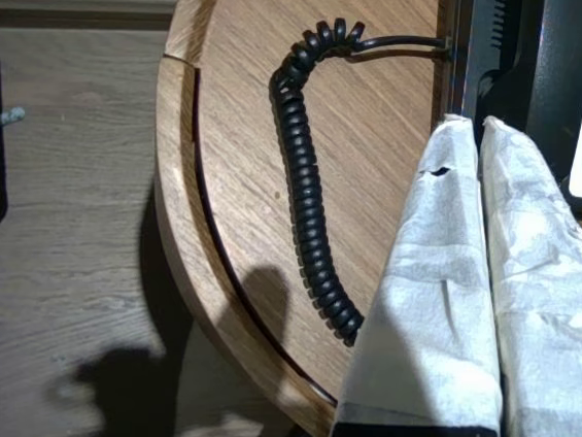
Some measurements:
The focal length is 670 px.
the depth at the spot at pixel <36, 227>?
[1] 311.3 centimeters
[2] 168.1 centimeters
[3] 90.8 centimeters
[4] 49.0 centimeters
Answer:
3
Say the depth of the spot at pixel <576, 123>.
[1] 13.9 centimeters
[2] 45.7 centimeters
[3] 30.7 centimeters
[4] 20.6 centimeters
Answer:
3
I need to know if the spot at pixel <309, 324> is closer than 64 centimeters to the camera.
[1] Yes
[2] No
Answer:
1
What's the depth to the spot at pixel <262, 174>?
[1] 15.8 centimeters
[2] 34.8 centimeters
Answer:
2
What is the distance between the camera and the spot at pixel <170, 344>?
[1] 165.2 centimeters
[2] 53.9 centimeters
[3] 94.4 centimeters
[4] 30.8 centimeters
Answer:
3
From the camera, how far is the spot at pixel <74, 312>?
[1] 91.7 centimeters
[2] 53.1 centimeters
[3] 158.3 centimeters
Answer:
1
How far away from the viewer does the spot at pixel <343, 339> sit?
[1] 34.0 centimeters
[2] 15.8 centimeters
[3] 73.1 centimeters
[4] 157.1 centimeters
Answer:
1
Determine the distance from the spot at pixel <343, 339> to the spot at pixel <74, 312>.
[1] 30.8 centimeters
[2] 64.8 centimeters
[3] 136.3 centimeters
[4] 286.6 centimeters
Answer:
2
